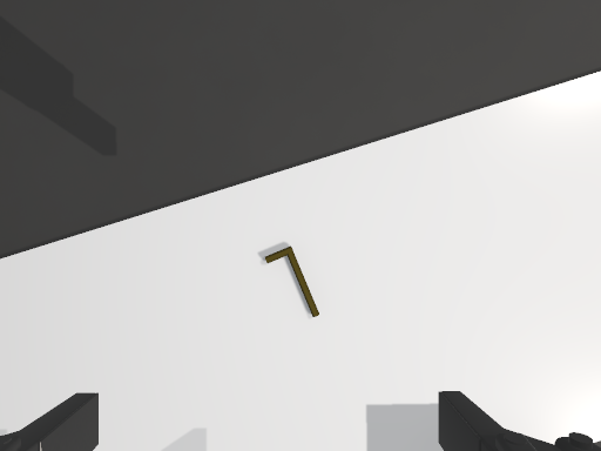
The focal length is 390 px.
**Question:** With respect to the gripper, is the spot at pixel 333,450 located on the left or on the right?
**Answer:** Right

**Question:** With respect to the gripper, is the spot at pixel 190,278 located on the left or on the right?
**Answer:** Left

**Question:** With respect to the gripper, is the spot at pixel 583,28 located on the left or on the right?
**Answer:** Right

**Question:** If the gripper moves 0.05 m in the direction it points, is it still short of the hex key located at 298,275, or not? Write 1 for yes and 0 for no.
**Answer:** 1

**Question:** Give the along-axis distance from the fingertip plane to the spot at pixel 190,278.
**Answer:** 0.118 m

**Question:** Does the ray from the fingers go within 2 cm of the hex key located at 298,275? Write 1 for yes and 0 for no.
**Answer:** 0

